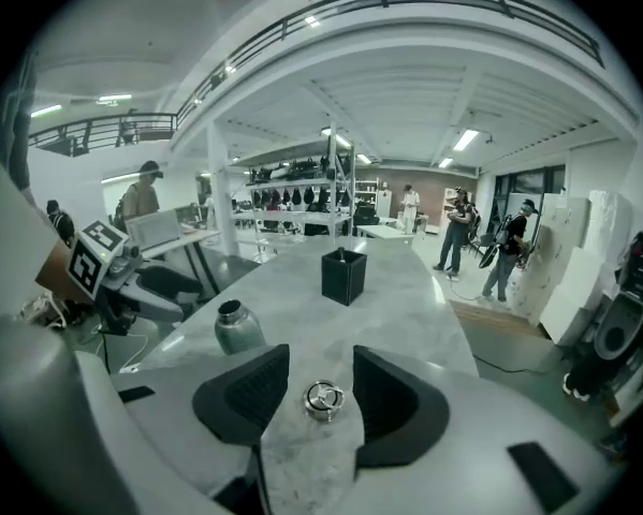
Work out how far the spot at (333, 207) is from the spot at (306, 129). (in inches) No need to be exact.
123 in
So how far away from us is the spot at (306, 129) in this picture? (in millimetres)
3333 mm
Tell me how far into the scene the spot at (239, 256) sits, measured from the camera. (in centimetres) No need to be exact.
297 cm
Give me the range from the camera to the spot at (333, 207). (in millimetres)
1604 mm
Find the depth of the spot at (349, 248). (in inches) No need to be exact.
35 in
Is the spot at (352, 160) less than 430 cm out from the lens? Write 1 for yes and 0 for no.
1
